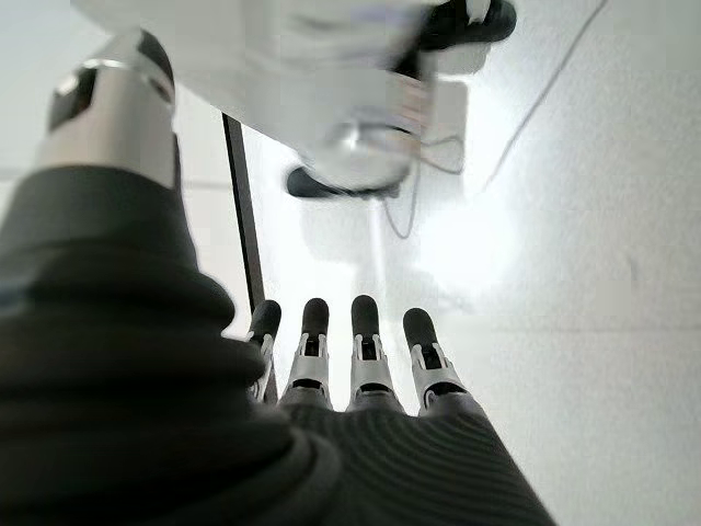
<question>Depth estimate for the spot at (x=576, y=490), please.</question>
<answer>22.2 inches</answer>
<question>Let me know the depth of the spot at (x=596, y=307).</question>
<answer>21.0 inches</answer>
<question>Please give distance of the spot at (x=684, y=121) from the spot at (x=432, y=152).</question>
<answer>13.4 inches</answer>
